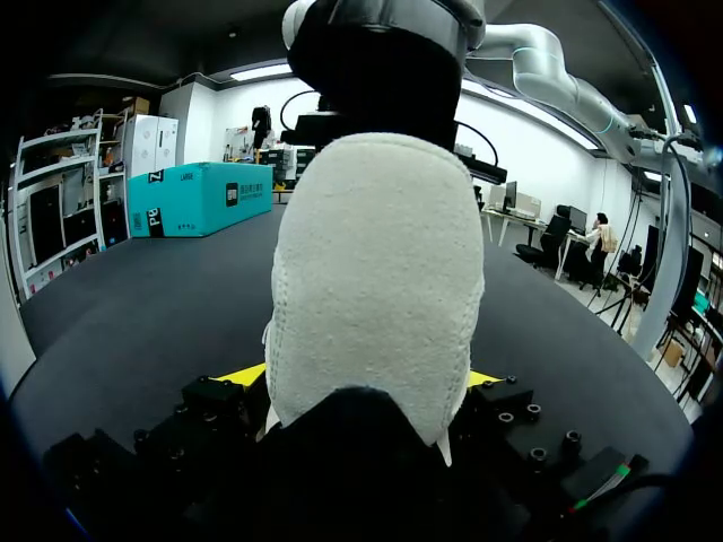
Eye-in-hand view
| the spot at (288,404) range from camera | 0.2 feet |
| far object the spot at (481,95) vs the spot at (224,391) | The spot at (481,95) |
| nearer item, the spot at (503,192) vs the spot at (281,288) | The spot at (281,288) |
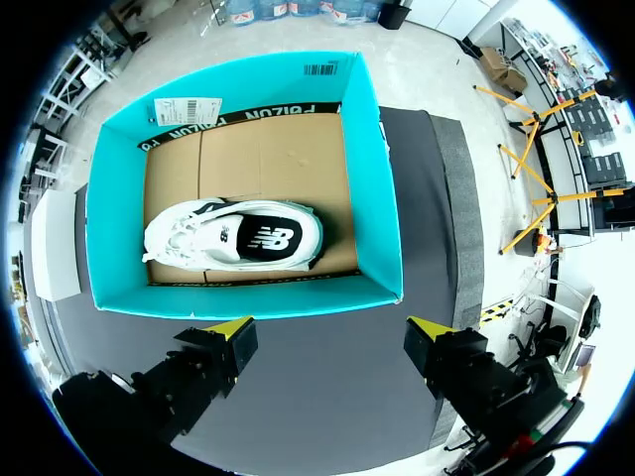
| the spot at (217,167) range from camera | 1.0 feet |
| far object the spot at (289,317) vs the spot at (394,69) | The spot at (394,69) |
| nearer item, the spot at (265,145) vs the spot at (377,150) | The spot at (377,150) |
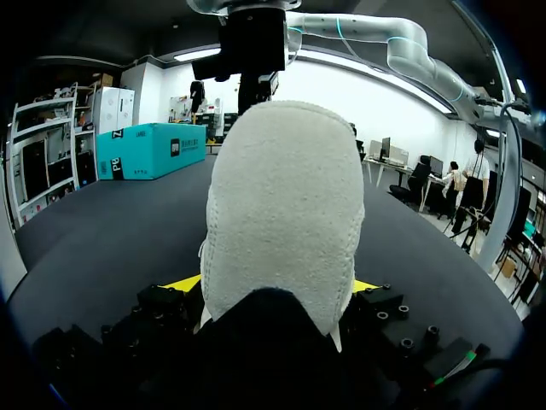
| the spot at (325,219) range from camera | 0.2 feet |
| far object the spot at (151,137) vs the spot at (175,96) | The spot at (175,96) |
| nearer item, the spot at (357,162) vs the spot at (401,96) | The spot at (357,162) |
